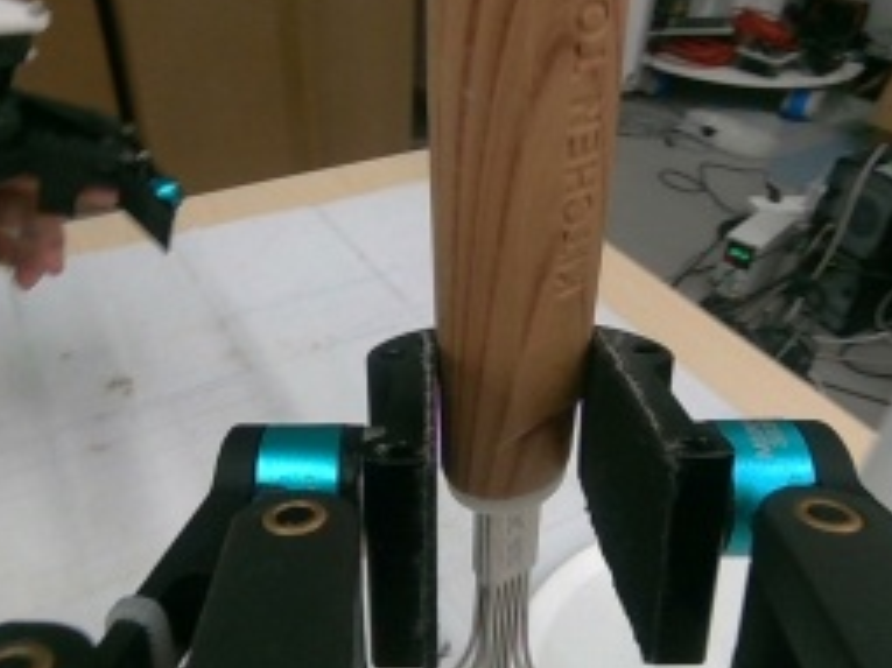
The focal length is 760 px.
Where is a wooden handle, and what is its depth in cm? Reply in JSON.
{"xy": [522, 1], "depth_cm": 7.5}
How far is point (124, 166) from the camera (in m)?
0.362
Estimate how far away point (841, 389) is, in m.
1.509
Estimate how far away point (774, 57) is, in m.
2.492
